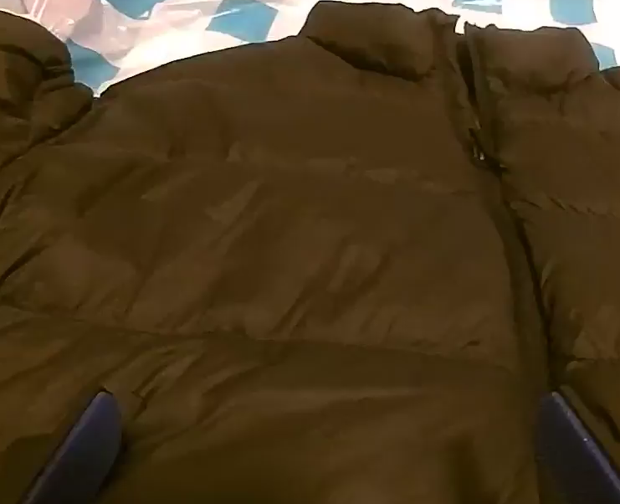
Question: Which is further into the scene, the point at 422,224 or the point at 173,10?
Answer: point at 173,10

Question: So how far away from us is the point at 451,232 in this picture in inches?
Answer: 8.6

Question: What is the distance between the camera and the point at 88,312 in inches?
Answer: 7.0

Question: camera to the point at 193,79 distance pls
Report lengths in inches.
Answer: 11.9

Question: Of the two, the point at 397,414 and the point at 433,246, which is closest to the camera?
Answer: point at 397,414

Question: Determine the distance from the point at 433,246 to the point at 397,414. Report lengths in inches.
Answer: 3.1

